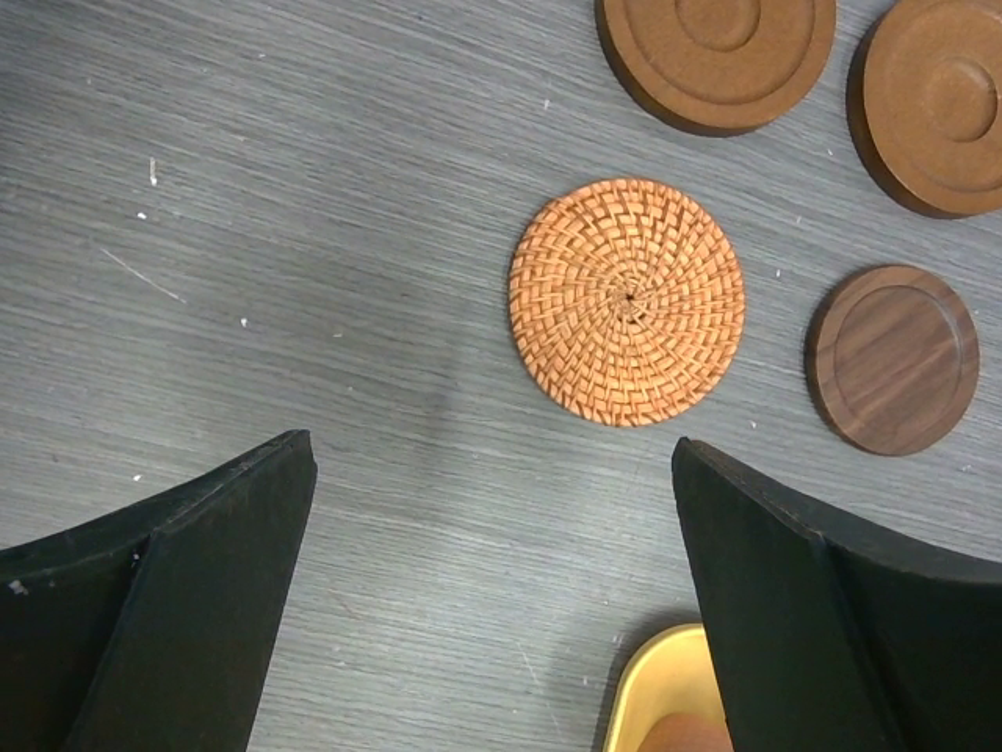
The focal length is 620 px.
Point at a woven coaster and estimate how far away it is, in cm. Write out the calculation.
Location: (628, 289)
Edges: (607, 182), (647, 424)
Size in the image = sqrt((647 - 607)^2 + (424 - 182)^2) = 245 px
True size ≈ 10.5 cm
Distance = focal length * true size / size in the image = 620 * 10.5 / 245 = 26.6 cm
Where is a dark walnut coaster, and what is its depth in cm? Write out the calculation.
Location: (893, 340)
Edges: (893, 267), (893, 455)
Size in the image = 455 - 267 = 188 px
True size ≈ 8.8 cm
Distance = focal length * true size / size in the image = 620 * 8.8 / 188 = 29.0 cm
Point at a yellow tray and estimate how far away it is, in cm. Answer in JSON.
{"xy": [669, 677], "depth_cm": 26.7}
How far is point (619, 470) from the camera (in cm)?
26.9
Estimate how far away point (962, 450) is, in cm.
29.8
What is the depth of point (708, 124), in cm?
26.3
